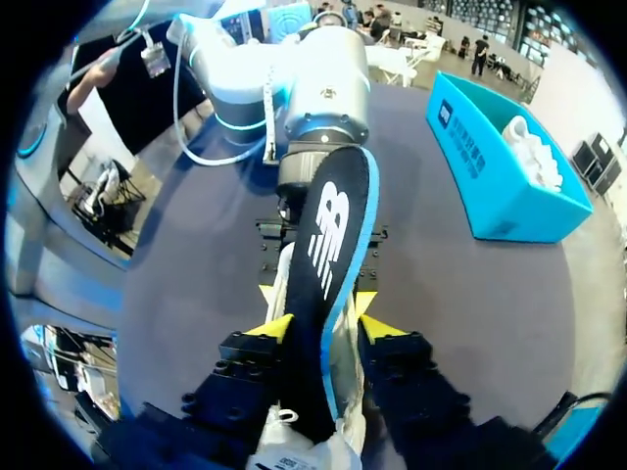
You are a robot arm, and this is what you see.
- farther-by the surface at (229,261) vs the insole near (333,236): 17.5 cm
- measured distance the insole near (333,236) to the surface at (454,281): 23.1 cm
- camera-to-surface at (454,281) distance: 24.1 cm
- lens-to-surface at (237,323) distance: 23.3 cm
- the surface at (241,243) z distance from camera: 28.5 cm
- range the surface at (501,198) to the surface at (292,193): 26.1 cm
